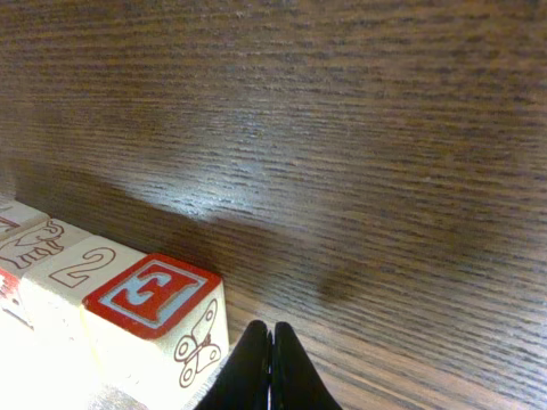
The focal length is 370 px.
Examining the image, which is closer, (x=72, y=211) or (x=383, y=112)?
(x=383, y=112)

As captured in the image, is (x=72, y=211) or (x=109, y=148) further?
(x=72, y=211)

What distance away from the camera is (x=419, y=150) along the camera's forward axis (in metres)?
0.068

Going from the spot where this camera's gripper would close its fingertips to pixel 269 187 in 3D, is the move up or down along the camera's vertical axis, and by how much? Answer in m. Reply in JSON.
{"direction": "up", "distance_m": 0.039}

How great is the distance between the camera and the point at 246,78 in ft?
0.264

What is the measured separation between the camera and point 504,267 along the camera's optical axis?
0.069 metres

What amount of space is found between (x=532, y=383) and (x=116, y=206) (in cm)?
12.3

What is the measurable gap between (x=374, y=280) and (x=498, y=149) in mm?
38

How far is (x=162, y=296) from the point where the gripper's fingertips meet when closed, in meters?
0.032

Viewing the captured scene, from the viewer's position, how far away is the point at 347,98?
0.071m

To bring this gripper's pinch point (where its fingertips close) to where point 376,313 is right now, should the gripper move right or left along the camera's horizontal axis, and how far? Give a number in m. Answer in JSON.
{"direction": "right", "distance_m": 0.026}

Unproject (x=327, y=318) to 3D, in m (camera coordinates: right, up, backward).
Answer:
(0.014, -0.030, -0.097)

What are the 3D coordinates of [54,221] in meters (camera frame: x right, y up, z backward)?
(-0.090, -0.007, -0.149)

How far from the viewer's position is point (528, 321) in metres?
0.071

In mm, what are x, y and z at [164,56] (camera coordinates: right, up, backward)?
(-27, 36, -89)

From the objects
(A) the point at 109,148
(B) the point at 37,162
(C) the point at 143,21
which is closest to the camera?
(C) the point at 143,21

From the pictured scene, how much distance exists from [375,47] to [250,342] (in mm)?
63

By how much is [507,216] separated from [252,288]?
2.65 inches

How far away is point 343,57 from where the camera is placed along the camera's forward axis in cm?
6.8

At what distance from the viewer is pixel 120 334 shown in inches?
3.78

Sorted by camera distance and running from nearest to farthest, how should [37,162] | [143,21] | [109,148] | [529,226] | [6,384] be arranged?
1. [529,226]
2. [143,21]
3. [109,148]
4. [37,162]
5. [6,384]

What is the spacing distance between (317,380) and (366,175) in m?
0.040

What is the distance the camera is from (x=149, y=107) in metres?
0.099

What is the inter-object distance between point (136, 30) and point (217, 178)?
4.2 centimetres

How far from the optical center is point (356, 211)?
0.264 ft

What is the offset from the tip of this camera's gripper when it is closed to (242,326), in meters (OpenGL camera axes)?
(-0.008, -0.004, -0.023)

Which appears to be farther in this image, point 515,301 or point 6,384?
point 6,384
